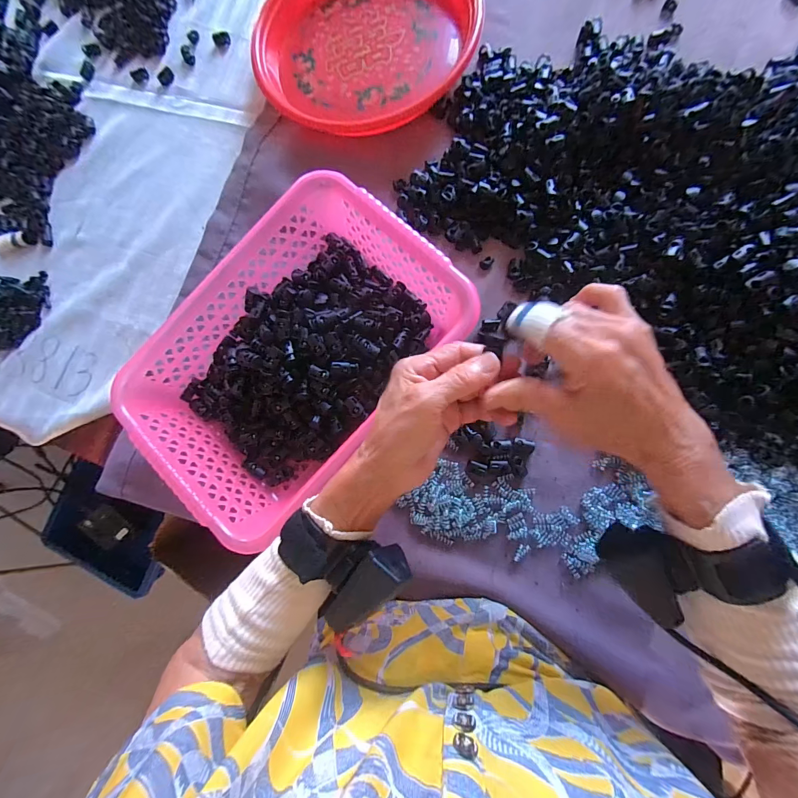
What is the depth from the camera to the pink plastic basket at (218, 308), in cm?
36.2
